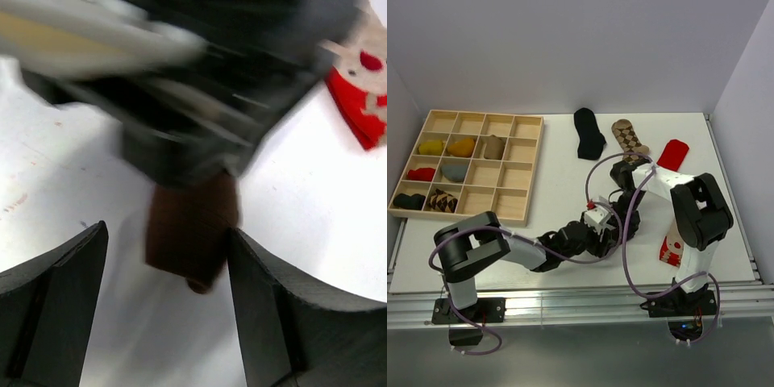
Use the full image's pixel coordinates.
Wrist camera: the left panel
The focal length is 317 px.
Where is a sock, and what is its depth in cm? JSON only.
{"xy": [188, 230], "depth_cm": 13.9}
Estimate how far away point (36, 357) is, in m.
0.08
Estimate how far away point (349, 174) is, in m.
0.22
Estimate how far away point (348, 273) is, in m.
0.20
